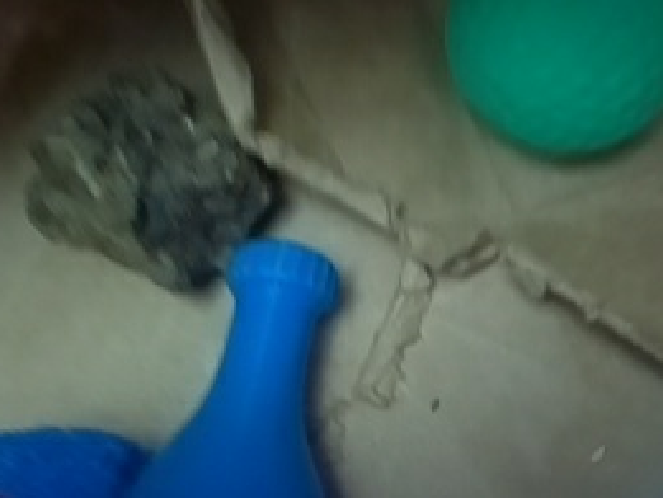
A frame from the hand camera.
The spot at pixel 146,379 is how far from the camera? Round it. Don't use digits.
Fourteen centimetres
The spot at pixel 560,95 is how far from the camera? Round it. Don't use digits.
Thirteen centimetres
The spot at pixel 57,311 is how far from the camera? Round it. Don't use digits.
Fifteen centimetres
The spot at pixel 387,428 is how far from the camera? Round it. Don't use digits.
Fourteen centimetres
